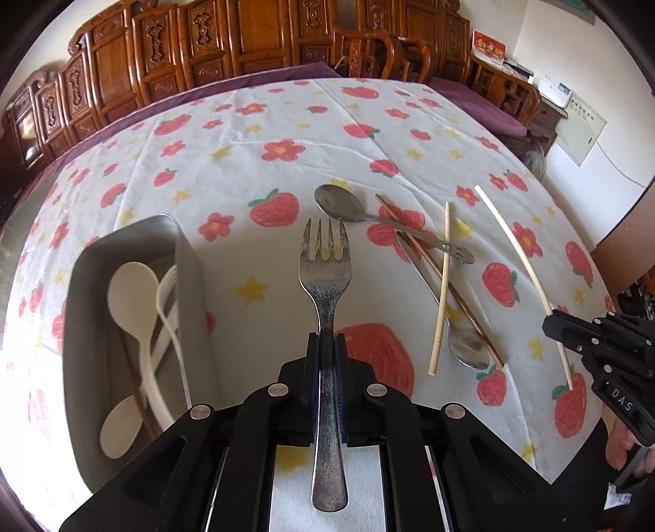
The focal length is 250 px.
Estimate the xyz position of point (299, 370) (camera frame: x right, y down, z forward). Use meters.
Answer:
(-0.011, 0.036, 0.093)

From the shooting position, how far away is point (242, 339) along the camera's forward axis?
176mm

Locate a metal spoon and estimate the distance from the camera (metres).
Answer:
[340, 203], 0.232 metres

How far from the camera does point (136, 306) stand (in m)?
0.161

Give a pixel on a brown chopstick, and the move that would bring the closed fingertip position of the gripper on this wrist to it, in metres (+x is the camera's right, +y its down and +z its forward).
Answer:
[438,270], offset (0.100, -0.042, 0.080)

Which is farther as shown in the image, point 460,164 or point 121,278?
point 460,164

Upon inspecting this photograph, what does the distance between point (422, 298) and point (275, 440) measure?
168 millimetres

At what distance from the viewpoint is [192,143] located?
305 millimetres

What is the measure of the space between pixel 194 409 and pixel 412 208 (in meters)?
0.255

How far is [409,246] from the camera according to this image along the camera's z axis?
22.4 centimetres

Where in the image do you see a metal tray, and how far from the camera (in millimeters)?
(193, 278), 169 millimeters

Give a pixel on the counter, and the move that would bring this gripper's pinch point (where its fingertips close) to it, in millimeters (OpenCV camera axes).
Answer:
(287, 123), offset (-61, -271, 198)

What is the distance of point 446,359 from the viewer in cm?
17.5

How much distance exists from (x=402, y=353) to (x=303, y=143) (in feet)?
0.919

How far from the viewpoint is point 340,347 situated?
0.350 feet

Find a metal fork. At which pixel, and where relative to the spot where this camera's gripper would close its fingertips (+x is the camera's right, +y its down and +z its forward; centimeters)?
[326,262], offset (0.0, -4.3, 0.7)

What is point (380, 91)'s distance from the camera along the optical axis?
43.0cm

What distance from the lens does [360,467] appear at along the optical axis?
0.136 metres

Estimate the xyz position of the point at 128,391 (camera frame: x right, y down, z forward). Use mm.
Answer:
(-164, 93, 144)

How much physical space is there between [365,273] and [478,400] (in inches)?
5.69

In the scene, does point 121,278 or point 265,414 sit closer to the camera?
point 265,414

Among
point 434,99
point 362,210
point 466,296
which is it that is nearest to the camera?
point 466,296
